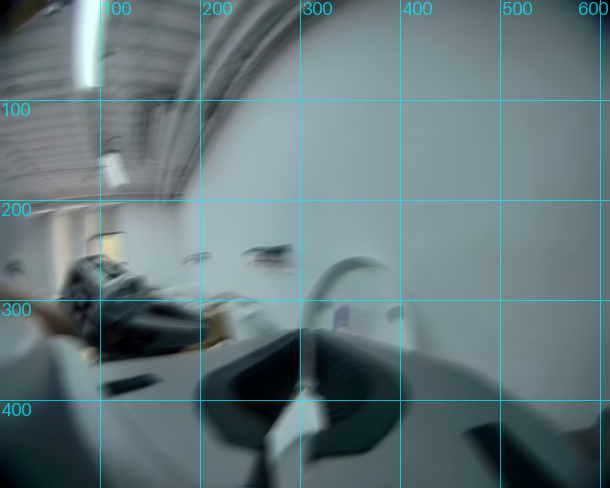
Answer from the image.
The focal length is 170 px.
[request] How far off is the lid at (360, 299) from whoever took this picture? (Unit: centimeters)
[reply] About 55.5 centimeters
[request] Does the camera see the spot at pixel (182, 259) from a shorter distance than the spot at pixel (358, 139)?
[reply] No
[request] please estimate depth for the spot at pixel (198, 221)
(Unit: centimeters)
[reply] About 234.5 centimeters
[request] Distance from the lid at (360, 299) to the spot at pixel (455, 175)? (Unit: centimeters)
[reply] About 51.4 centimeters
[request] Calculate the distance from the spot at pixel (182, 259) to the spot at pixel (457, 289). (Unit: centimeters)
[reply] About 501.5 centimeters
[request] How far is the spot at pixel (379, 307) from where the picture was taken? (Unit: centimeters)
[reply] About 50.8 centimeters
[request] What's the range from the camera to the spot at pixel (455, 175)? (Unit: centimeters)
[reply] About 37.9 centimeters
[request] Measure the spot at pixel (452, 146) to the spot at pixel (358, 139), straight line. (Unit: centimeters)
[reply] About 34.2 centimeters
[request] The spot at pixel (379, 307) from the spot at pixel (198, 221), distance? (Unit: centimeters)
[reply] About 270.0 centimeters
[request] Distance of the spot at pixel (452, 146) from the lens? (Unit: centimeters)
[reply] About 36.9 centimeters
